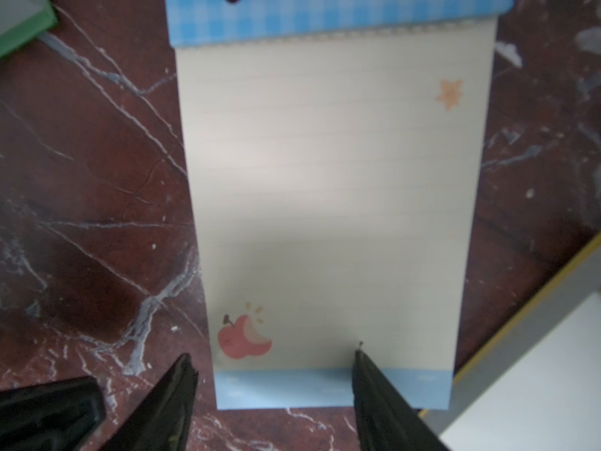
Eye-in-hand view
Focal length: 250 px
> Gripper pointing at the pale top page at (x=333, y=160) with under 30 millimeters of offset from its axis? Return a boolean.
false
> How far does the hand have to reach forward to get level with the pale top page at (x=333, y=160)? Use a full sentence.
The fingertips would draw level with the pale top page at (x=333, y=160) after a forward move of 0.7 inches.
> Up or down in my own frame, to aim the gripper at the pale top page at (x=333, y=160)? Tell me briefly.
Go up.
